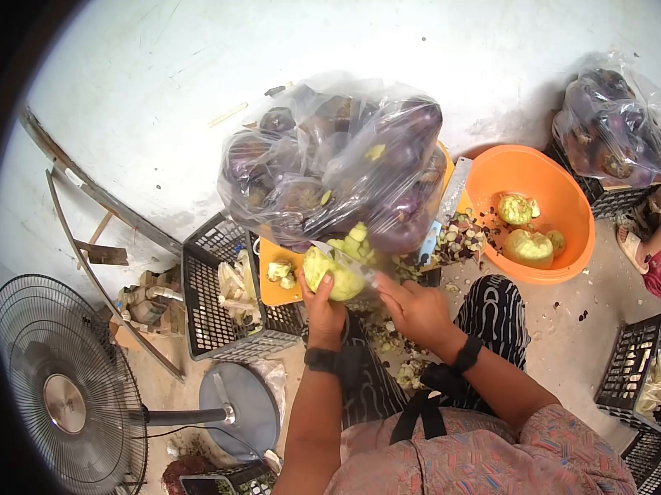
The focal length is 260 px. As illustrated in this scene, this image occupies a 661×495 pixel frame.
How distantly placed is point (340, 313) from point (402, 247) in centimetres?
19.5

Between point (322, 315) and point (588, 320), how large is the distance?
0.912 m

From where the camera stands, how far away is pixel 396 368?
73.2 cm

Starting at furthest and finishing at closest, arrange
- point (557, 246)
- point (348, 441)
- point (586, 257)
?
1. point (557, 246)
2. point (586, 257)
3. point (348, 441)

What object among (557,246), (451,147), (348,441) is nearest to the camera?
(348,441)

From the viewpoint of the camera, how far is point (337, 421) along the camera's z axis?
0.319 meters

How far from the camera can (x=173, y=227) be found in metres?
0.985

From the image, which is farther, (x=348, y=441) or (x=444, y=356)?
(x=348, y=441)

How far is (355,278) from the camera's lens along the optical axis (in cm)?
39.2

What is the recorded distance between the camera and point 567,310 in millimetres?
563

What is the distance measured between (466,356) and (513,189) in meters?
0.816

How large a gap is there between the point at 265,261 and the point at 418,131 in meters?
0.506

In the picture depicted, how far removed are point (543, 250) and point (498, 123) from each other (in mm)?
508

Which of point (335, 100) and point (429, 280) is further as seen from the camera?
point (429, 280)

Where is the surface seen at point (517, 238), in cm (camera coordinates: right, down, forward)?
(56.1, -3.6, 62.0)

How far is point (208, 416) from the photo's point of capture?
0.719 meters

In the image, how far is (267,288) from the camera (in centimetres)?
65.8

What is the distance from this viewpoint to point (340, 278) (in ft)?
1.262

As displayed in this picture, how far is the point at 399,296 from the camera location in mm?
327

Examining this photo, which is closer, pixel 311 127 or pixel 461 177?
pixel 311 127

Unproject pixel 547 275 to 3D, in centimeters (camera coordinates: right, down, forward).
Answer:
(57.2, 7.0, 49.2)

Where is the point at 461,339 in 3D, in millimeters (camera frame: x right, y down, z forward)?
(174, 125, 295)

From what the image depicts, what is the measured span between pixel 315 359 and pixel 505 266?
53.2cm
